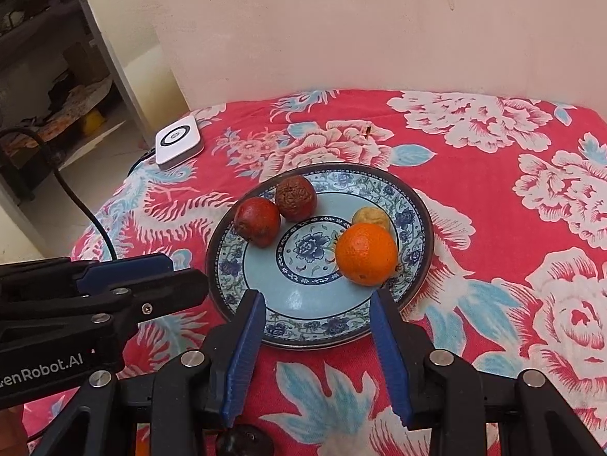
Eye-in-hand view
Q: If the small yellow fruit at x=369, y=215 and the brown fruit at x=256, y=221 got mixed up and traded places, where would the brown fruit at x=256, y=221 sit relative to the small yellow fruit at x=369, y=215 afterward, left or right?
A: right
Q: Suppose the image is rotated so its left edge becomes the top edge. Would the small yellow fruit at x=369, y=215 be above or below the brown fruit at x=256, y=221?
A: below
